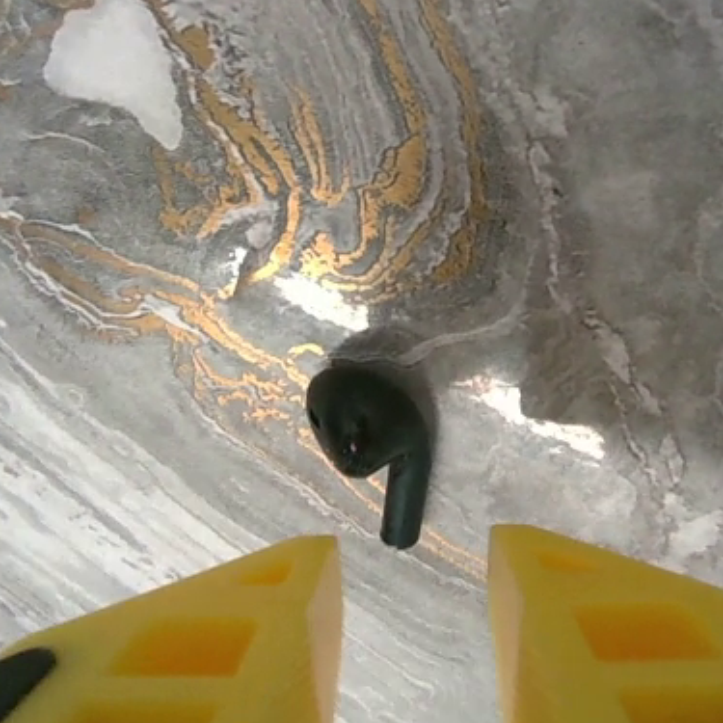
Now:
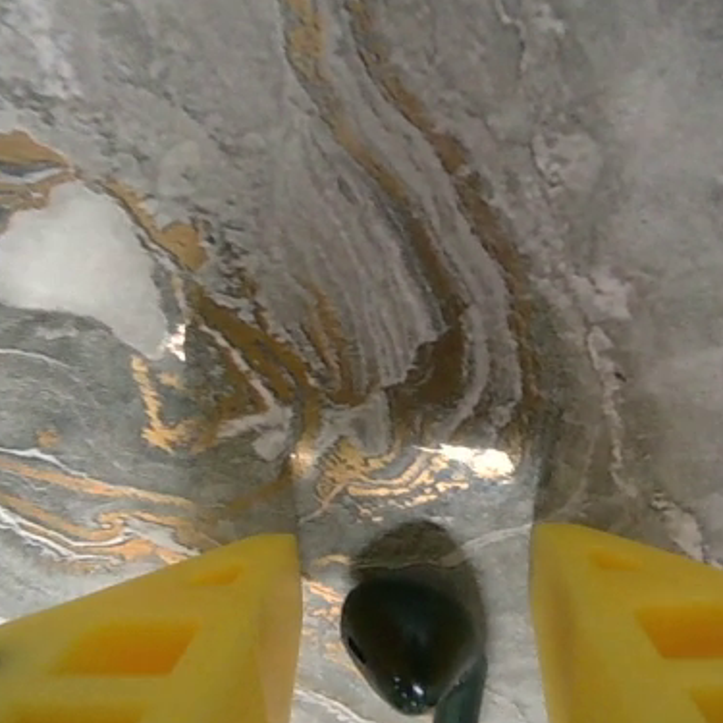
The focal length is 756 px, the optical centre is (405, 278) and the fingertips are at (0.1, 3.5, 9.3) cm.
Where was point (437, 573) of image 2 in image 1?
[395, 370]
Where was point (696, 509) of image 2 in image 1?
[625, 331]
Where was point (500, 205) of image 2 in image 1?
[456, 21]
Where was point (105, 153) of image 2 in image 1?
out of view
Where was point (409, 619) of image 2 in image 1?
[367, 410]
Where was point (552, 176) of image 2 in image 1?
out of view
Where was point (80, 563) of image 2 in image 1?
[106, 333]
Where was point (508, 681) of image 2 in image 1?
[453, 484]
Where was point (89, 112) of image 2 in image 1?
out of view
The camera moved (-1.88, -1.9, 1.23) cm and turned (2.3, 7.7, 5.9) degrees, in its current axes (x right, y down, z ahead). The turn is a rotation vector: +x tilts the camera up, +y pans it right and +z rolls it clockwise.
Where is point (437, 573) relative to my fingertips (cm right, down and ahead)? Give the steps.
In image 1: (395, 370)
Lens distortion: small
With the camera's turn undone = (395, 370) rotated by (-2.3, -7.7, -5.9) degrees = (304, 408)
Disparity in y = 408 - 573 = -165 px
Pixels from centre = 408 - 278 = 130 px
Depth = (focal length × move down - pixels from centre × move ahead) / disparity = (756 × (-1.9) - 130 × 1.23) / (-165) = (-1436.4 - 159.9) / (-165) = -1596.3 / (-165) = 9.7 cm
Right of the camera = (x - centre x) × depth / focal length = (437 - 405) × 9.7 / 756 = 0.4 cm
Down from the camera = (y - centre y) × depth / focal length = (573 - 278) × 9.7 / 756 = 3.8 cm
Offset = (right, down, depth) - fingertips = (0.4, 3.8, 9.7) - (0.1, 3.5, 9.3) = (0.3, 0.3, 0.4) cm
Between the fingers? yes
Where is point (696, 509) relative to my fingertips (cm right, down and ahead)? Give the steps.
In image 1: (625, 331)
Lens distortion: small
With the camera's turn undone = (625, 331) rotated by (-2.3, -7.7, -5.9) degrees = (525, 342)
Disparity in x = 525 - 696 = -171 px
Pixels from centre = 525 - 405 = 120 px
Depth = (focal length × move right - pixels from centre × move ahead) / disparity = (756 × (-1.88) - 120 × 1.23) / (-171) = (-1421.28 - 147.6) / (-171) = -1568.88 / (-171) = 9.2 cm
Right of the camera = (x - centre x) × depth / focal length = (696 - 405) × 9.2 / 756 = 3.5 cm
Down from the camera = (y - centre y) × depth / focal length = (509 - 278) × 9.2 / 756 = 2.8 cm
Offset = (right, down, depth) - fingertips = (3.5, 2.8, 9.2) - (0.1, 3.5, 9.3) = (3.4, -0.7, -0.1) cm
Between the fingers? maybe
